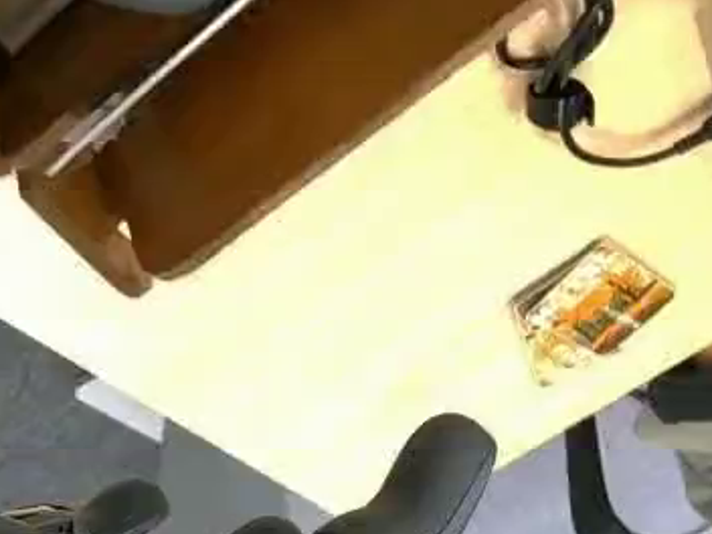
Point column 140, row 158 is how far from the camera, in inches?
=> 7 in
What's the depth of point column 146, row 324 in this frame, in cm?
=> 37 cm
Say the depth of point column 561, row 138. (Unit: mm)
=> 380 mm
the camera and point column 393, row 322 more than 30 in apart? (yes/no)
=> no
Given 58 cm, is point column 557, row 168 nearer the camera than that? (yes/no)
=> yes
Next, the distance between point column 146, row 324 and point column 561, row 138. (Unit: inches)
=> 8 in
